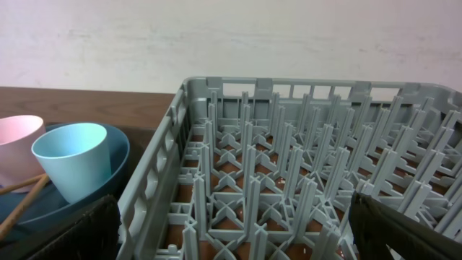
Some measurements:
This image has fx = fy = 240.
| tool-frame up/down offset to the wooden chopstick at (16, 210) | 9.2 centimeters down |
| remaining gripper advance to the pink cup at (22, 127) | 20.8 centimeters |
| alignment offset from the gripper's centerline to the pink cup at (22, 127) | 27.7 centimeters left; 5.5 centimeters down |
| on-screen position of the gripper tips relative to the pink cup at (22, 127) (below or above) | below |
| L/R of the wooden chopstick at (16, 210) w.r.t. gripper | left |
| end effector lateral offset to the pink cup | 27.7 centimeters left |
